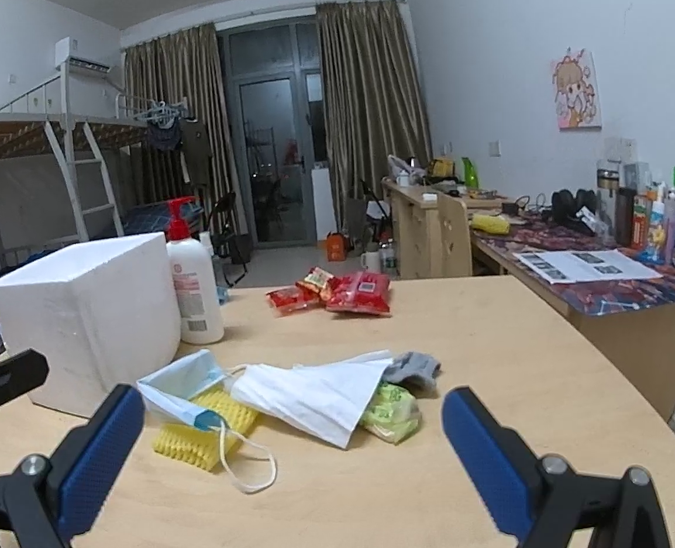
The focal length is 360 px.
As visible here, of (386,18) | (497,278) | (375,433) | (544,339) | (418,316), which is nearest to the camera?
(375,433)

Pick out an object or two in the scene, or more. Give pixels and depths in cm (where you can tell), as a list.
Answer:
- grey cloth (415,364)
- yellow ridged sponge (190,448): 25.1 cm
- white mask (321,396): 28.7 cm
- white pump bottle (195,285): 43.4 cm
- blue face mask (181,390)
- green packet (391,408): 28.5 cm

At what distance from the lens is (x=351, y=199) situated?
3.30m

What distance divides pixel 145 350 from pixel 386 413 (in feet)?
0.87

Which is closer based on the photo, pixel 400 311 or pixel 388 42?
pixel 400 311

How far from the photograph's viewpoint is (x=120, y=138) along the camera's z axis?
8.973 ft

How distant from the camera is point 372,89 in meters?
3.40

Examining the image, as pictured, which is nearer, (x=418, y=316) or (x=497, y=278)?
(x=418, y=316)

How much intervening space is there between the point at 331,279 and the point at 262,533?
42.7 centimetres

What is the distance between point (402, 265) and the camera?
2.73 m

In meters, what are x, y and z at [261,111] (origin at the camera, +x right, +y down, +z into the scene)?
(-0.809, -1.821, 3.663)

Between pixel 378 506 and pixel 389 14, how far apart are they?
165.65 inches

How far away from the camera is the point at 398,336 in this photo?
0.46 meters

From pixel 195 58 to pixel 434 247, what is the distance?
338.3 cm

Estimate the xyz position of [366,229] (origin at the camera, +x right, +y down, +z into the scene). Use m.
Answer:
(0.272, -0.411, 3.319)

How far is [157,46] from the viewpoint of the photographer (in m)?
3.20

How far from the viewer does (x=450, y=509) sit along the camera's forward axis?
20.6cm

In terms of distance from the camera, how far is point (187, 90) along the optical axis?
3359 mm
